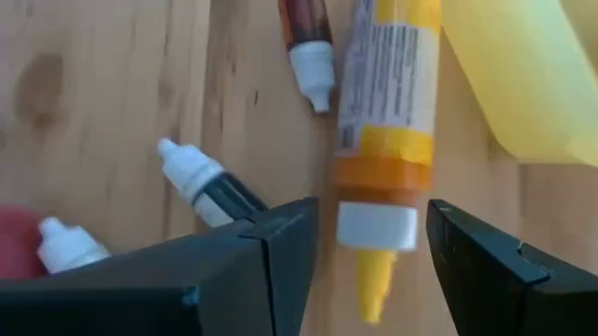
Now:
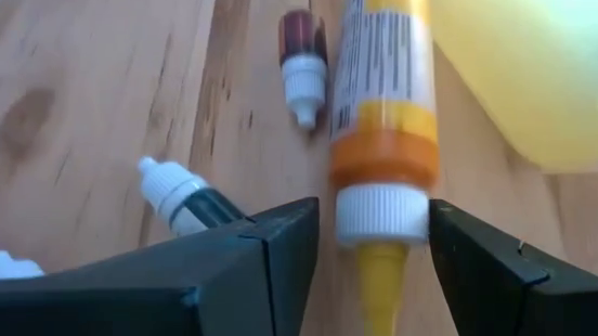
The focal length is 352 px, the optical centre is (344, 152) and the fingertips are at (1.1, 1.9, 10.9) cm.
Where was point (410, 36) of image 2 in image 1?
[415, 53]
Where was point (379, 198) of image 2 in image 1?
[377, 216]
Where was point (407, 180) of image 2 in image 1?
[402, 202]
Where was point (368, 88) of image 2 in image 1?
[372, 112]
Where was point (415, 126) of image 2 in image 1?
[413, 152]
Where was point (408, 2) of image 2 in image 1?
[417, 13]
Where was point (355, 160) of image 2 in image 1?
[356, 183]
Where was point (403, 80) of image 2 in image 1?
[405, 105]
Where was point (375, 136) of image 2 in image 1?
[375, 162]
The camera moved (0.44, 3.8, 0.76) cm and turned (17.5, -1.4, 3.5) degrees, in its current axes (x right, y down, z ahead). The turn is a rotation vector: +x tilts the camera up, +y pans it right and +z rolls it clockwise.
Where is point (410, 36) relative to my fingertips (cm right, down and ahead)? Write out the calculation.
Same point in image 1: (415, 53)
Lens distortion: small
Corrected for the turn = (415, 53) rotated by (-17.5, 1.4, -3.5) degrees = (418, 159)
Parallax in y = 159 - 36 = 123 px
Pixels from centre = 159 - 152 = 7 px
Depth = (focal length · move down - pixels from centre · move ahead) / parallax = (352 · 3.8 - 7 · 0.76) / 123 = (1337.6 - 5.32) / 123 = 1332.28 / 123 = 10.8 cm
Right of the camera = (x - centre x) · depth / focal length = (410 - 344) · 10.8 / 352 = 2.0 cm
Down from the camera = (y - centre y) · depth / focal length = (36 - 152) · 10.8 / 352 = -3.6 cm
Offset = (right, down, depth) - fingertips = (2.0, -3.6, 10.8) - (1.1, 1.9, 10.9) = (0.9, -5.5, -0.1) cm
Between the fingers? no
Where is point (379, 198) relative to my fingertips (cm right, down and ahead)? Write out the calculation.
Same point in image 1: (377, 216)
Lens distortion: small
Corrected for the turn = (377, 216) rotated by (-17.5, 1.4, -3.5) degrees = (398, 335)
Parallax in y = 335 - 198 = 137 px
Pixels from centre = 335 - 152 = 183 px
Depth = (focal length · move down - pixels from centre · move ahead) / parallax = (352 · 3.8 - 183 · 0.76) / 137 = (1337.6 - 139.08) / 137 = 1198.52 / 137 = 8.7 cm
Right of the camera = (x - centre x) · depth / focal length = (379 - 344) · 8.7 / 352 = 0.9 cm
Down from the camera = (y - centre y) · depth / focal length = (198 - 152) · 8.7 / 352 = 1.1 cm
Offset = (right, down, depth) - fingertips = (0.9, 1.1, 8.7) - (1.1, 1.9, 10.9) = (-0.2, -0.8, -2.2) cm
Between the fingers? maybe
